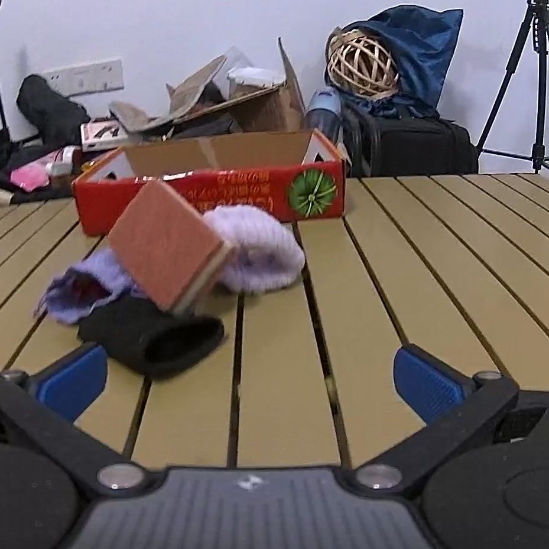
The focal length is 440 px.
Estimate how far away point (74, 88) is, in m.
1.193
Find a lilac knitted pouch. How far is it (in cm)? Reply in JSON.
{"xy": [254, 252], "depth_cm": 36.2}
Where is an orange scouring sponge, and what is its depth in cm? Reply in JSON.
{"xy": [166, 244], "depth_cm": 33.2}
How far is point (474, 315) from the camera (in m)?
0.317
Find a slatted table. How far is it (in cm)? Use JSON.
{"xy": [458, 279], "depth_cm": 37.2}
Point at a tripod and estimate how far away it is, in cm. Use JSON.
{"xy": [541, 66], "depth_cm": 89.1}
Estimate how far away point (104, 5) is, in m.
1.099
